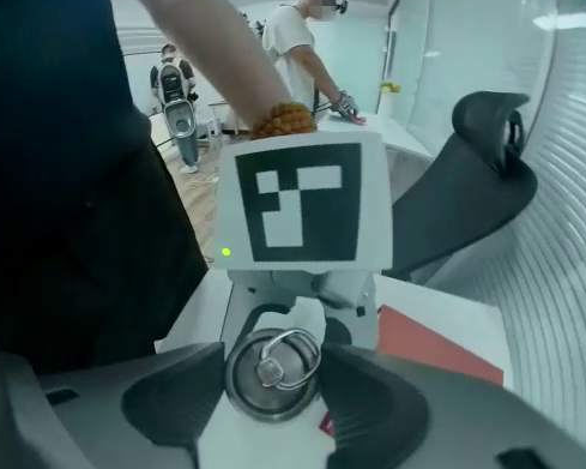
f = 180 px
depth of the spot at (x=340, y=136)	8.3 cm
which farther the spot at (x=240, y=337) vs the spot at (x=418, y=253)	the spot at (x=418, y=253)
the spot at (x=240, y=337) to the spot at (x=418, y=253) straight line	46.5 cm
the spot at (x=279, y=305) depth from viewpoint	13.0 cm
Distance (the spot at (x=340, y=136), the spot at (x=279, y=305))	11.6 cm
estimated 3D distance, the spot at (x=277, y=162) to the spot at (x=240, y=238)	4.5 cm
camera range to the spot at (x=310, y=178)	8.9 cm
